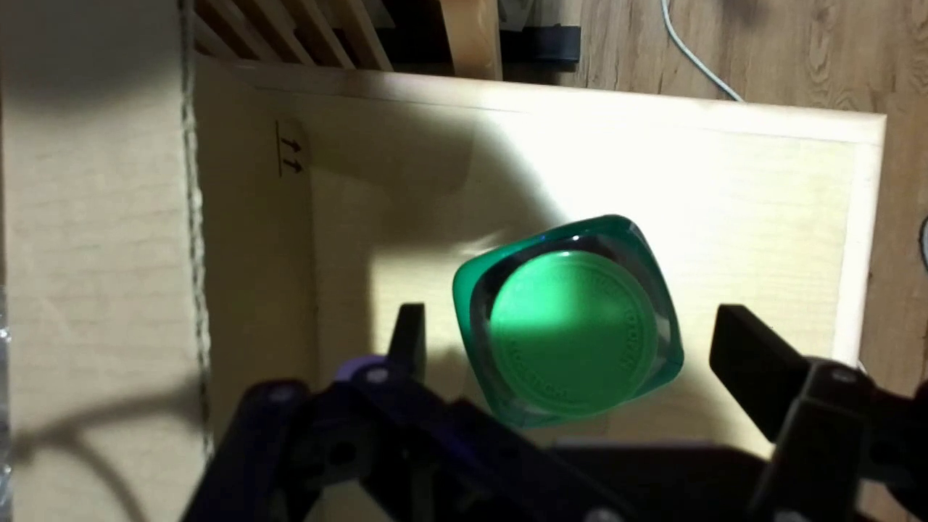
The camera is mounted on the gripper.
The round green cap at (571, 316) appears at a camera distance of 0.177 m.
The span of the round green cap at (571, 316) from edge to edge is 0.055 m.
